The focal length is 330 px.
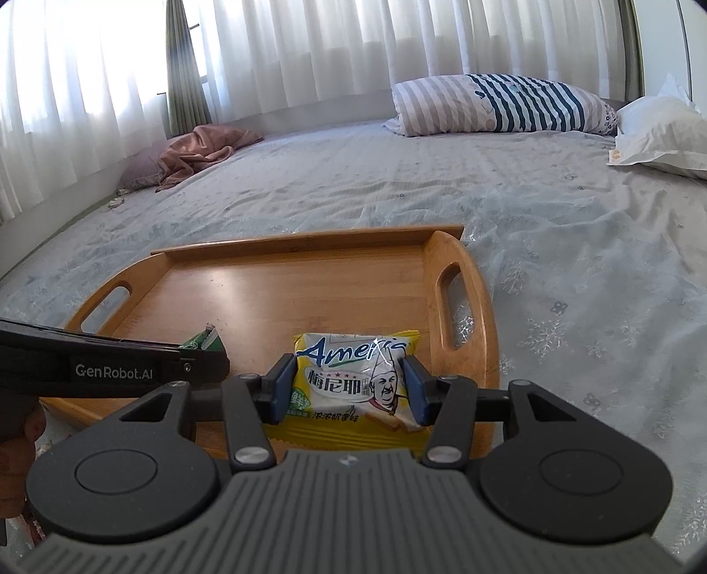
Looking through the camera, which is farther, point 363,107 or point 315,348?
point 363,107

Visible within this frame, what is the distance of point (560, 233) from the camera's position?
284 millimetres

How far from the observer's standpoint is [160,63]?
1178 mm

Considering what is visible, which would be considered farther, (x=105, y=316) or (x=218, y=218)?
(x=218, y=218)

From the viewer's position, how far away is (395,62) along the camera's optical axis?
1.246m

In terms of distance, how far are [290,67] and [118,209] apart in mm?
1044

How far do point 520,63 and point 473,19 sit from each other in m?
0.292

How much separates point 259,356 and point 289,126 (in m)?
1.573

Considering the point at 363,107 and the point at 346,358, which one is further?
the point at 363,107

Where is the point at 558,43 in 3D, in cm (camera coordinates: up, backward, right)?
(110.2, -98.7, 96.0)

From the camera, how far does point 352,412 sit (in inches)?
4.93

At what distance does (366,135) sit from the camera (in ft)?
3.502

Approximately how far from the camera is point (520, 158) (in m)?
0.629

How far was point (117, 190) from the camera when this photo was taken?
1.121 meters

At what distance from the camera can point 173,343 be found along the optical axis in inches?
9.49

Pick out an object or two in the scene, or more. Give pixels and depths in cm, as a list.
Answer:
- yellow wafer packet [353,380]: 13.5 cm

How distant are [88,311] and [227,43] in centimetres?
165.4

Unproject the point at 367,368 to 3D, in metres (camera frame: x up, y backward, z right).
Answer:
(-0.037, -0.138, 0.007)
